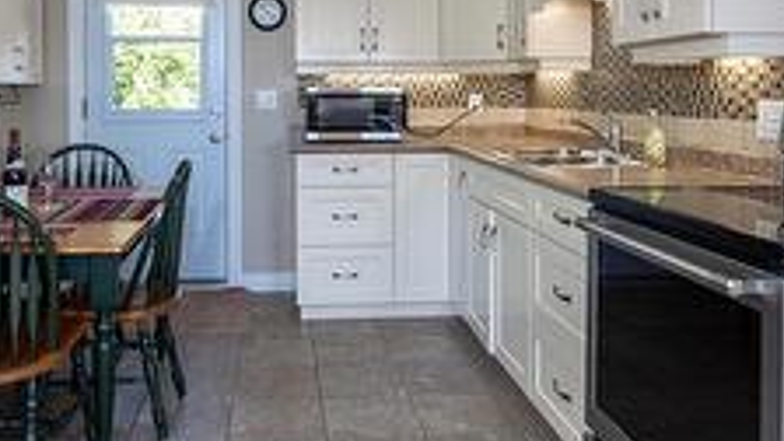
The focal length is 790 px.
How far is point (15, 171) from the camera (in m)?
3.081
